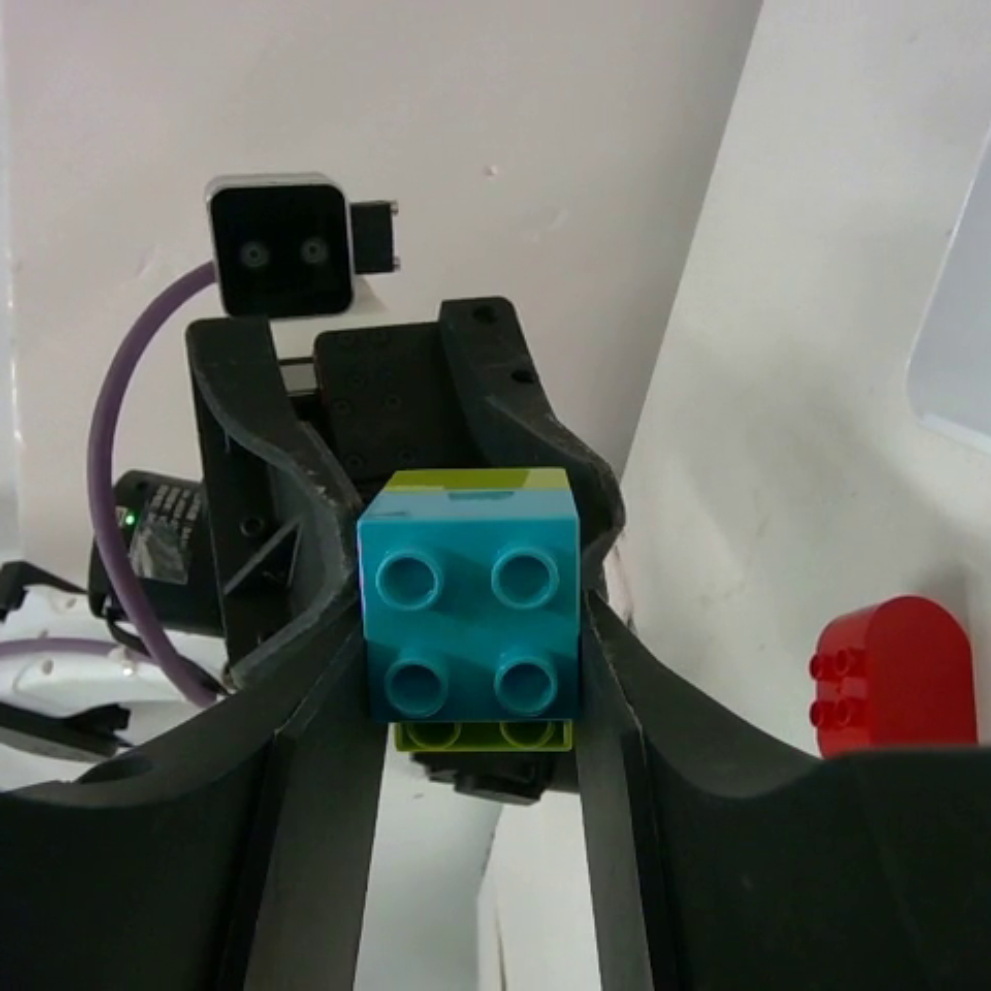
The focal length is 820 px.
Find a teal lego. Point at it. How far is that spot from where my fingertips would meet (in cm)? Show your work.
Where the fingertips would meet: at (483, 607), depth ≈ 14.9 cm
Teal lego: at (469, 552), depth ≈ 11.8 cm
Ahead = object depth - fingertip depth = 11.8 - 14.9 = -3.1 cm
Right of the fingertips ≈ -0.1 cm
Down from the fingertips ≈ -1.2 cm
Total distance = sqrt(ahead^2 + right^2 + down^2) = sqrt((-3.1)^2 + (-0.1)^2 + (-1.2)^2) = 3.3 cm
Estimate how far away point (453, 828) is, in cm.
104.3
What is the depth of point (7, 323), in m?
0.71
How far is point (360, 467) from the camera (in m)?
0.23
